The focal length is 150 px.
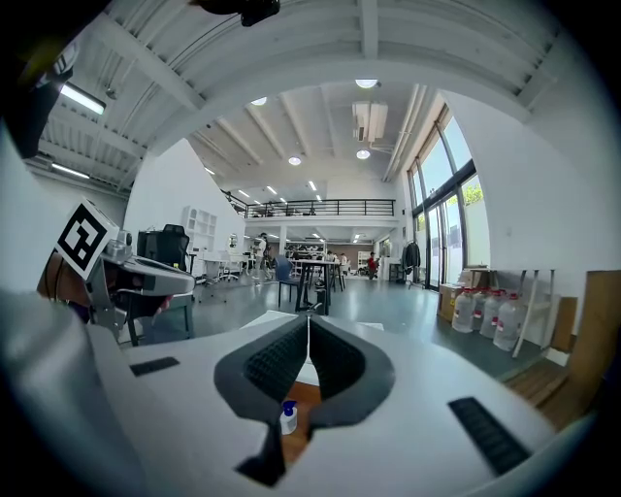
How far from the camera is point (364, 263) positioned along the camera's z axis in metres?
6.762

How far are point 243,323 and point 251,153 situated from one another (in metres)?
7.872

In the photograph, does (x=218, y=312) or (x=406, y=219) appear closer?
(x=218, y=312)

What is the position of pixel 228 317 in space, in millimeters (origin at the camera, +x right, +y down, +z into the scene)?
(-1011, 889, 1554)

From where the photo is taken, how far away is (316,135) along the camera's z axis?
5426 millimetres

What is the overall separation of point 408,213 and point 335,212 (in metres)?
3.143

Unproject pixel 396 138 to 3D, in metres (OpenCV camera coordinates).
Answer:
(3.080, -3.869, 4.119)

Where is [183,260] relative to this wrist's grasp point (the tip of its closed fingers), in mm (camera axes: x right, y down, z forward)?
(-1969, 180, 1746)

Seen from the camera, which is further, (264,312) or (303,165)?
(303,165)

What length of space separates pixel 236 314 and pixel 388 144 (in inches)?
266.07

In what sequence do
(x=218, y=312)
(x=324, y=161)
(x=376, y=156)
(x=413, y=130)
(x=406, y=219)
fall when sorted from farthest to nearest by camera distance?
1. (x=324, y=161)
2. (x=376, y=156)
3. (x=406, y=219)
4. (x=413, y=130)
5. (x=218, y=312)

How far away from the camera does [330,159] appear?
6.696 meters

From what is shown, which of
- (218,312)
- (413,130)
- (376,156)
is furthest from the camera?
(376,156)

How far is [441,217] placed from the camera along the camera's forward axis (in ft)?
9.886

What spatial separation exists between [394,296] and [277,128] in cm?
738.4

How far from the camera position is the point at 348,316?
1.935 m

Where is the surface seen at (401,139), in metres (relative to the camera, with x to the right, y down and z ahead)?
(2.873, -3.385, 3.600)

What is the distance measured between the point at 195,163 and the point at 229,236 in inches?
100.13

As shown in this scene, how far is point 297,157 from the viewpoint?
553.2 cm

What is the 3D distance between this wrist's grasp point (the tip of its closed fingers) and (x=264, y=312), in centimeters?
210.5

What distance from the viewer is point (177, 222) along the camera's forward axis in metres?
2.784

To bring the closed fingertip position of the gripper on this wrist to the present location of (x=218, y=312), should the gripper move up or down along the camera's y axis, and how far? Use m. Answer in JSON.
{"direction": "down", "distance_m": 0.836}

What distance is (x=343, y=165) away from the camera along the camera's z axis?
6566 mm

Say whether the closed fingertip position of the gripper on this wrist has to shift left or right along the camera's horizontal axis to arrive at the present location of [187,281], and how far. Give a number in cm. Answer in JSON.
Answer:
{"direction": "left", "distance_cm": 15.6}

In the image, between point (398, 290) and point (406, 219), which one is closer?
point (398, 290)

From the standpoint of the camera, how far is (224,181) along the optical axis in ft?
26.316

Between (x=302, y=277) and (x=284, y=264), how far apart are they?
45.6 cm
